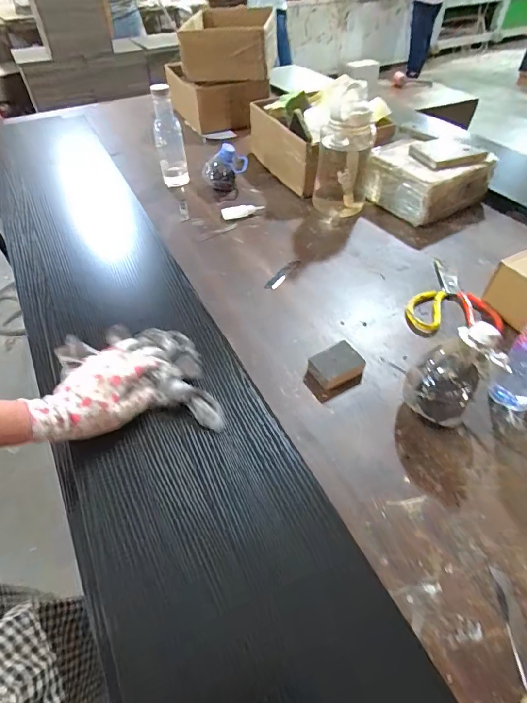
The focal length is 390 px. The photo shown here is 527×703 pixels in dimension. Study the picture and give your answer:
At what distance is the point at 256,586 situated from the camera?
1.484 ft

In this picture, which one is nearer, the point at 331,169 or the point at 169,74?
the point at 331,169

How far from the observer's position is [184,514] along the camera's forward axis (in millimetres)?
477

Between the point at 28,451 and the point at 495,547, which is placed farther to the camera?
the point at 28,451

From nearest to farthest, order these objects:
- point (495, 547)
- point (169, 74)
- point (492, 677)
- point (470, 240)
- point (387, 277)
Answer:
1. point (492, 677)
2. point (495, 547)
3. point (387, 277)
4. point (470, 240)
5. point (169, 74)

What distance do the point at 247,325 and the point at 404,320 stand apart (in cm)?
25.9

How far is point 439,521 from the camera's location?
1.403 ft

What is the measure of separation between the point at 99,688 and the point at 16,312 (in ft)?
5.601

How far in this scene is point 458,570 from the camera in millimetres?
398

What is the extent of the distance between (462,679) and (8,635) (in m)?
0.415

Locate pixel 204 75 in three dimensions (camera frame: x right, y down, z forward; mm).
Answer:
(-165, -774, 1081)

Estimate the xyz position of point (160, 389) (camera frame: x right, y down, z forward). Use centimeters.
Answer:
(-13.2, 4.9, 49.6)

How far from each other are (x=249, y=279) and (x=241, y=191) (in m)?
0.330

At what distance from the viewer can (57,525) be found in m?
1.333

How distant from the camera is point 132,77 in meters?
1.730

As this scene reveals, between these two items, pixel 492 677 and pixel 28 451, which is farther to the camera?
pixel 28 451

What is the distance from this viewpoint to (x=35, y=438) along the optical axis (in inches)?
15.75

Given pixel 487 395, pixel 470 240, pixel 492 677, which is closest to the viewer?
pixel 492 677

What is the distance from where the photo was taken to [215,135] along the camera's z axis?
1.120m

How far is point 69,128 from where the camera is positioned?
1.224m

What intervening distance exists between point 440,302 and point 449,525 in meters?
0.363

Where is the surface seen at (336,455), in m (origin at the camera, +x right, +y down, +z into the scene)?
(0.093, 0.131, 0.488)

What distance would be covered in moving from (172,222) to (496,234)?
675 mm
